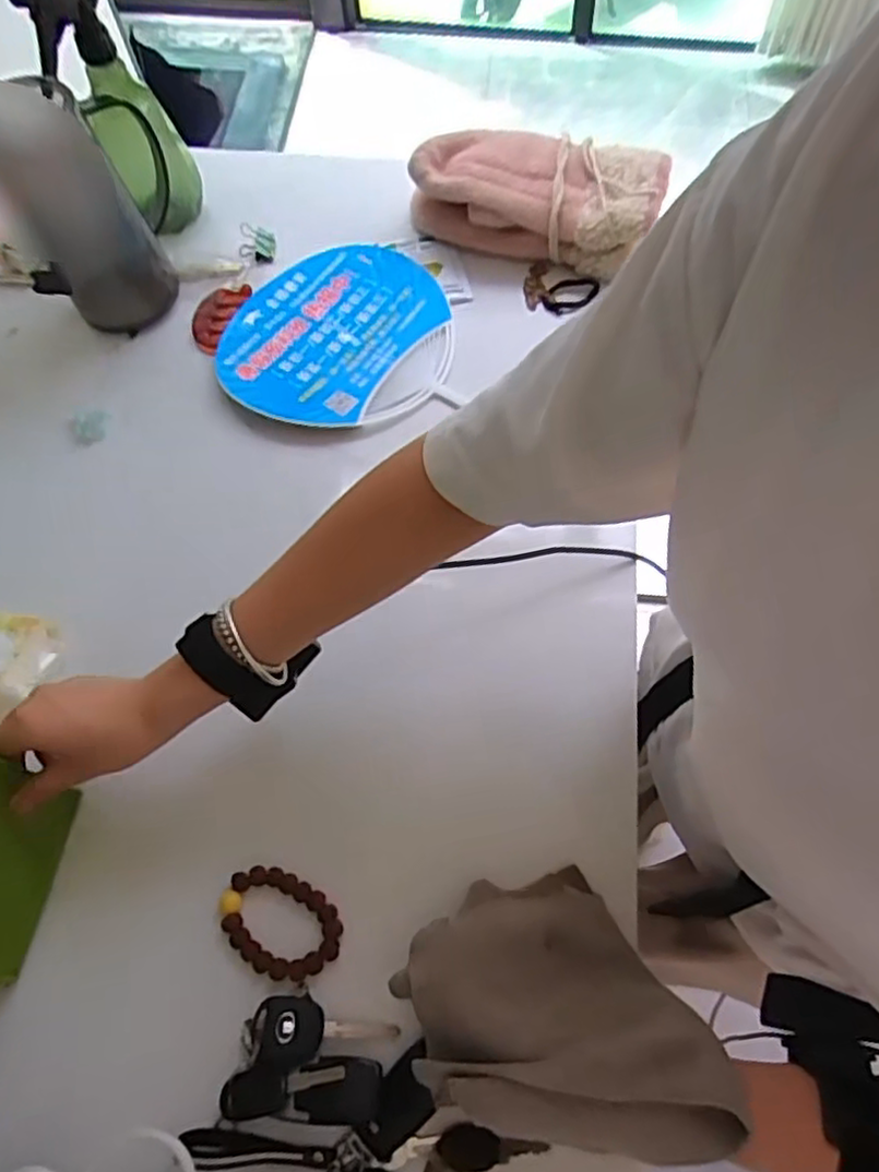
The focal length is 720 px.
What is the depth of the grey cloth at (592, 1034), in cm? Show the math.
Edges: (475, 882), (710, 1163)
Actual size ~ 20.6 cm
Size in the image = sqrt((710 - 475)**2 + (1163 - 882)**2) = 366 px
Depth = focal length * actual size / size in the image = 720 * 20.6 / 366 = 40.5 cm
